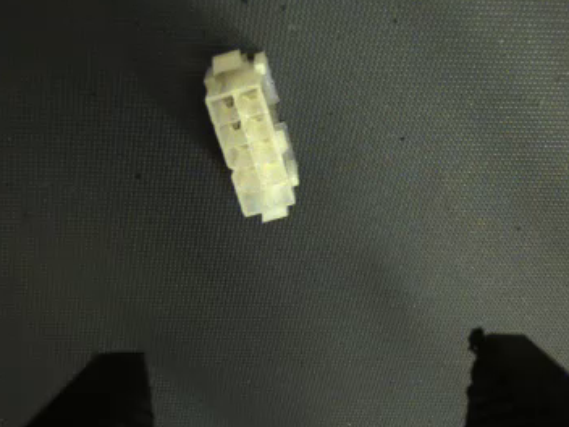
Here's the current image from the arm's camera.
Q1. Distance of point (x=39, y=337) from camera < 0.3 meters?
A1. yes

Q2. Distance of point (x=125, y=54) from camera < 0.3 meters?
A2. yes

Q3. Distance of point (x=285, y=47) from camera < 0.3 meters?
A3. yes

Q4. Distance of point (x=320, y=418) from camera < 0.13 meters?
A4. no

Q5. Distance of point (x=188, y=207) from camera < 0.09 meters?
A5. no

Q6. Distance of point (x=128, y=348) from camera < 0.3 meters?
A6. yes

